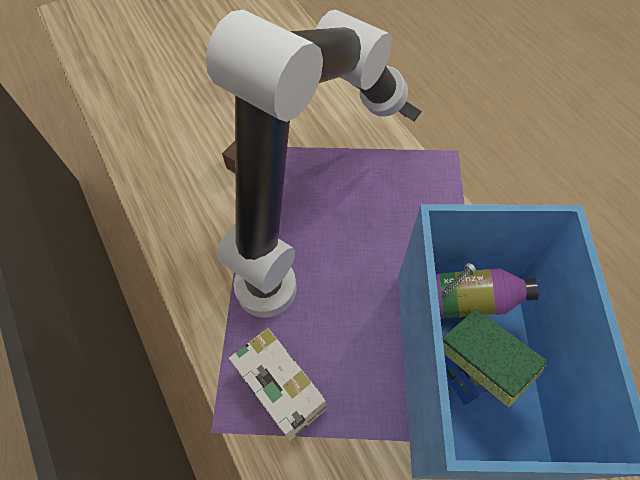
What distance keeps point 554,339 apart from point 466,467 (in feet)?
0.894

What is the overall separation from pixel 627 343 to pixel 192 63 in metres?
1.360

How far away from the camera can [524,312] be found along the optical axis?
2.432ft

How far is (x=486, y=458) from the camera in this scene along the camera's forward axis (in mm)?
651

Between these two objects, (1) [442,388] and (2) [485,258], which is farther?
(2) [485,258]

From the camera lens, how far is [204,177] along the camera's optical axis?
89.1 centimetres

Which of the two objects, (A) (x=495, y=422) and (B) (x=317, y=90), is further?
(B) (x=317, y=90)

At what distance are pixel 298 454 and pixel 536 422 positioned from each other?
0.339m

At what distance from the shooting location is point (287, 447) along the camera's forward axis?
0.666 m

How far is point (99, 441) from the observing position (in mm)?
732

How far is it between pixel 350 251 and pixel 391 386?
0.231 m

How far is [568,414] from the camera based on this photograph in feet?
1.976

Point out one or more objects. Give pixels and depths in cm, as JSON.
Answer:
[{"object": "sponge", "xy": [493, 356], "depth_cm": 56.5}, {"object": "box", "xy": [279, 383], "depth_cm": 63.4}]

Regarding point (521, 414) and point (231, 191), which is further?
point (231, 191)

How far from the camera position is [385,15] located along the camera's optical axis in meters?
2.019

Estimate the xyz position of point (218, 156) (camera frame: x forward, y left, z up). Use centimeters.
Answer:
(91.4, 19.6, 16.1)

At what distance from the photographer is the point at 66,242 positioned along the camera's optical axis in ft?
3.625

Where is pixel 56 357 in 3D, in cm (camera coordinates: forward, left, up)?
(73.1, 40.6, -18.1)
